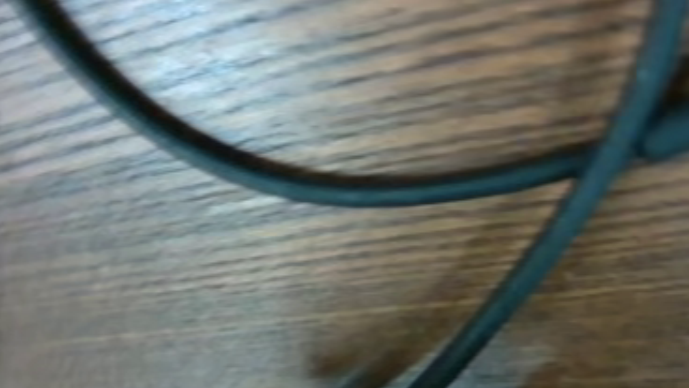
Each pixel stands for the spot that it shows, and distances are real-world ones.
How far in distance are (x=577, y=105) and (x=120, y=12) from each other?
0.07 m

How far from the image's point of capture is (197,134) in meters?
0.10

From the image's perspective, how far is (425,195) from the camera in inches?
3.44

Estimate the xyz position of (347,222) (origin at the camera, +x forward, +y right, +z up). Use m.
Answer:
(0.094, 0.001, -0.004)

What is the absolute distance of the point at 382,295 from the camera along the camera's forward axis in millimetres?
96

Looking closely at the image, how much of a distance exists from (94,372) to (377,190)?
71mm

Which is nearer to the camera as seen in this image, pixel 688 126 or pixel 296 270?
pixel 688 126

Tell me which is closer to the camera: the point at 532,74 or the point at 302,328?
the point at 532,74

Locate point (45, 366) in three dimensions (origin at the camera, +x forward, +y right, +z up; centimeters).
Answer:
(12.5, -6.0, -3.5)

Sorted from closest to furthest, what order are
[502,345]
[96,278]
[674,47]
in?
[674,47]
[502,345]
[96,278]

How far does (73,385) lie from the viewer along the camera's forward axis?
0.12 m

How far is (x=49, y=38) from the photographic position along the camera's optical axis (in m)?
0.10

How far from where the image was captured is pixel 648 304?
0.271 ft

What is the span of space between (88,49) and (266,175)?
3.6cm

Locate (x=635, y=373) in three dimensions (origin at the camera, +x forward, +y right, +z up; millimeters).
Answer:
(86, 43, -27)

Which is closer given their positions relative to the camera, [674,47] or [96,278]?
[674,47]

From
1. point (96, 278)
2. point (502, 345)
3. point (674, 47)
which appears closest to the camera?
point (674, 47)

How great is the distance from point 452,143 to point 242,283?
0.04m

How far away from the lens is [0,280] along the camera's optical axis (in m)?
0.12

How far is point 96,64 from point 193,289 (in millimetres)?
40

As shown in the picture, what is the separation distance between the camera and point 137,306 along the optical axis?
0.11 meters

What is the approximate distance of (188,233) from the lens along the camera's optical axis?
4.13 inches
